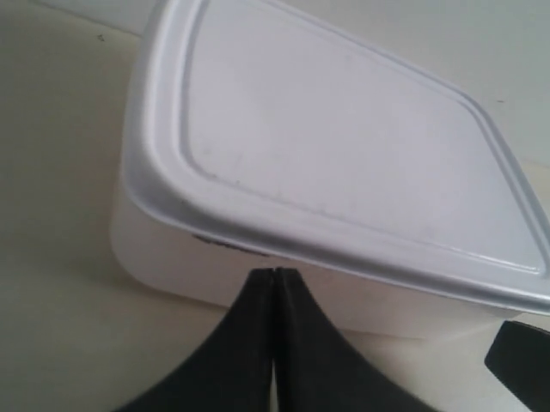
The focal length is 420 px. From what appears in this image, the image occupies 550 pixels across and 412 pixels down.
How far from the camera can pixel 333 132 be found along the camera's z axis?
0.478ft

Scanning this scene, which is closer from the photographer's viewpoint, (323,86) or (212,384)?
(212,384)

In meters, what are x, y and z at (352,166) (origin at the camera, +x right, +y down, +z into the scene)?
(0.026, -0.007, 0.140)

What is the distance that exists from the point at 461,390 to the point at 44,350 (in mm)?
171

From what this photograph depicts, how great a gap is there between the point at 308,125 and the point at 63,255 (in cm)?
9.3

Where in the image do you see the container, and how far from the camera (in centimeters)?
[343,146], 14.4 centimeters

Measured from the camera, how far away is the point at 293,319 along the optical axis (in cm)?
8.8

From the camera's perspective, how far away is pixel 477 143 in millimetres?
198

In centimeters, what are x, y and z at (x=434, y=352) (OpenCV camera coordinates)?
(7.4, 7.6, 19.6)

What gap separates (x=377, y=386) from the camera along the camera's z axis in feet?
0.21

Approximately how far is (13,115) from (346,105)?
0.421 feet

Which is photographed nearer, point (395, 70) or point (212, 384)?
point (212, 384)

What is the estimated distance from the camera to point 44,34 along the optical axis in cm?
19.6

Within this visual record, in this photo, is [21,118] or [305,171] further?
[21,118]

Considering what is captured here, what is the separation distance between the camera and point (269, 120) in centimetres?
13.2

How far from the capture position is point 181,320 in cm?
15.0

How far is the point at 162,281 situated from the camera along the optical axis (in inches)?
5.84
